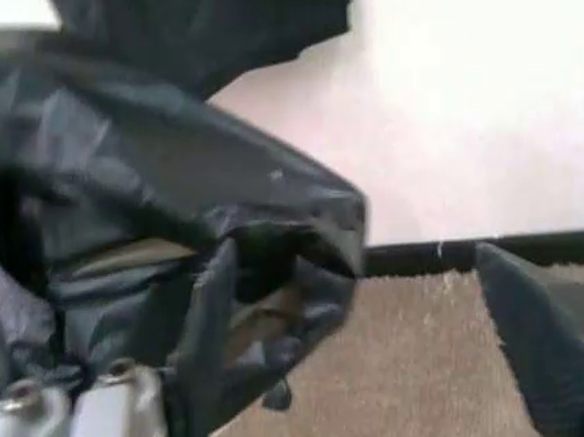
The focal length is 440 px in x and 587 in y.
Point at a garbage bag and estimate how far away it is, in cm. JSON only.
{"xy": [200, 11], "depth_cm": 38.6}
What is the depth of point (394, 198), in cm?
60.9
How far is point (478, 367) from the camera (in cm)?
60.8
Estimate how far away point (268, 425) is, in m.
0.654
